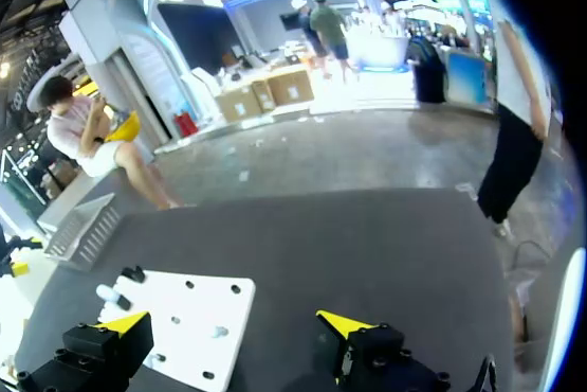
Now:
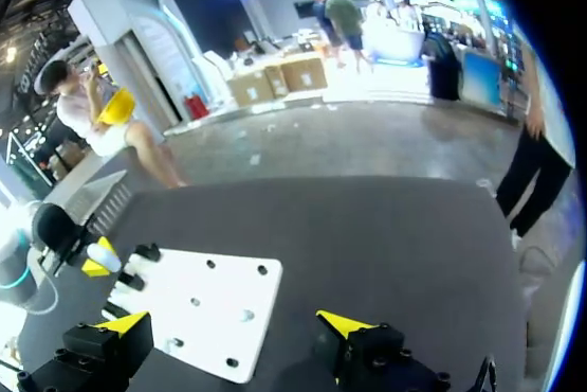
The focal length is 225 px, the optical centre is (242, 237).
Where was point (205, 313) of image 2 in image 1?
[185, 329]
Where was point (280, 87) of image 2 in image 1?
[268, 101]
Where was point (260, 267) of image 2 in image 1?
[233, 286]
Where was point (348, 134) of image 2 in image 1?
[335, 145]
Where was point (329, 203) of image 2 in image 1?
[302, 221]
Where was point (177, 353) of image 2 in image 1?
[159, 367]
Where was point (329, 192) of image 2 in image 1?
[302, 210]
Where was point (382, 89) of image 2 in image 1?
[368, 97]
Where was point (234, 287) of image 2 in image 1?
[210, 306]
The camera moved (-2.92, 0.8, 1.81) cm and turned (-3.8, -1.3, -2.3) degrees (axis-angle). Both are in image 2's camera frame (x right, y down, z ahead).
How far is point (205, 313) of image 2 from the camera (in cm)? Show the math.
Match in image 1: (185, 329)
Lens distortion: too large to triangulate
Depth ≈ 27.7 cm
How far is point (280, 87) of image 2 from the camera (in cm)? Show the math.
Match in image 1: (268, 101)
Lens distortion: too large to triangulate
Depth ≈ 247.7 cm
